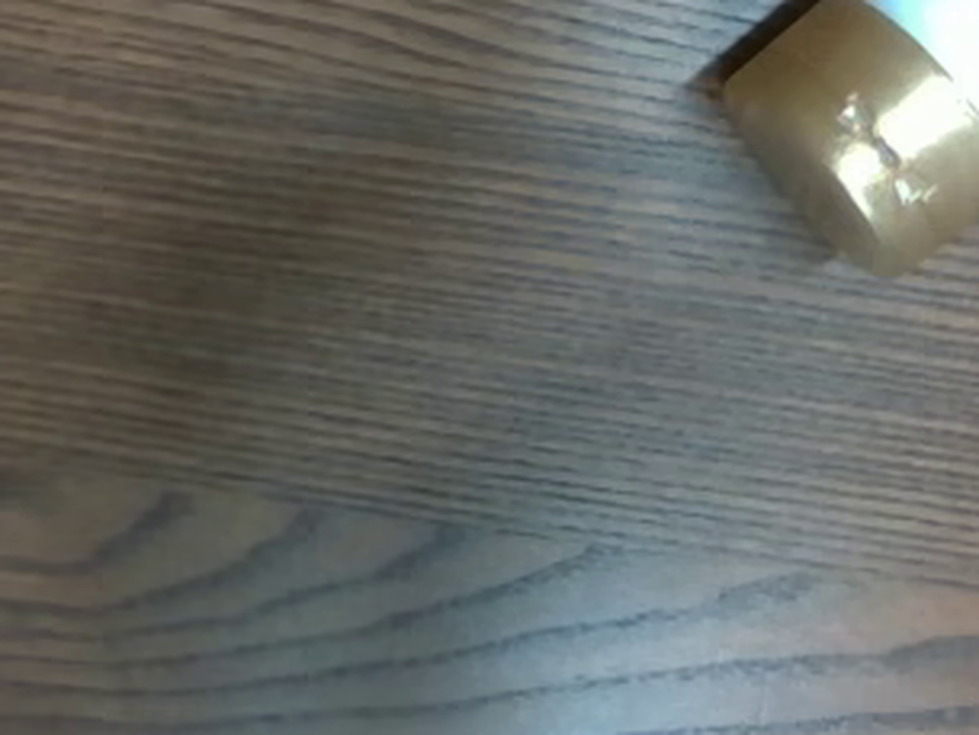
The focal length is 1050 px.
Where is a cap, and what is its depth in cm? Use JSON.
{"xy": [874, 142], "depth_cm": 16.9}
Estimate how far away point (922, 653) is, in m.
0.235
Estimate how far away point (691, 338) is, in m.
0.224
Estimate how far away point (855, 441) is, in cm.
22.7
